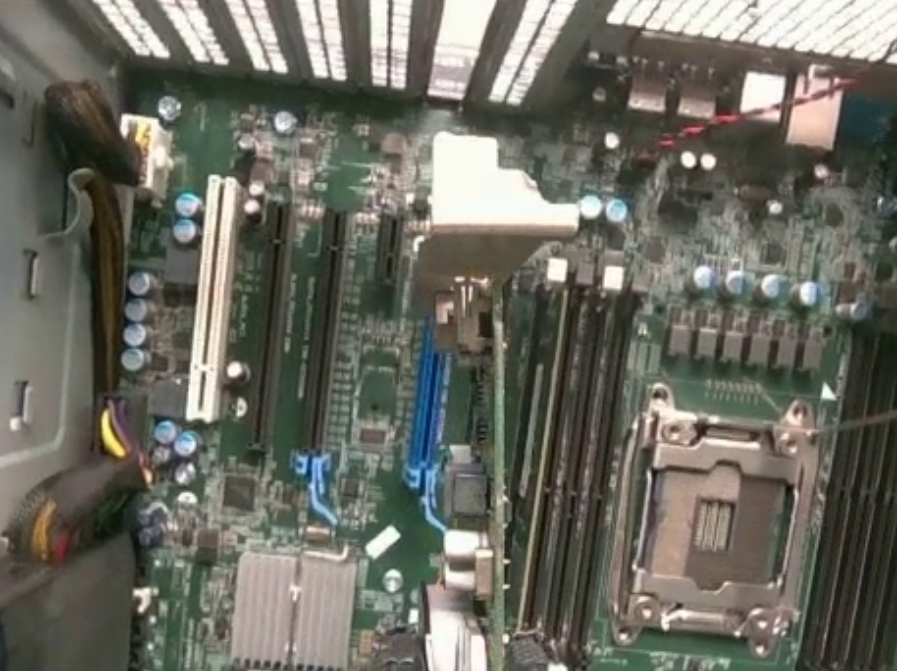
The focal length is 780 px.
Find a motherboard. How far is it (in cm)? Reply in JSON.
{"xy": [621, 462], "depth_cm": 29.5}
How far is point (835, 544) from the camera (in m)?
0.300
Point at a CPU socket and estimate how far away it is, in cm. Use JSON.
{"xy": [721, 491], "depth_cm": 29.6}
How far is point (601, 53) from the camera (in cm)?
25.8
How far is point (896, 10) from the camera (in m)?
0.218
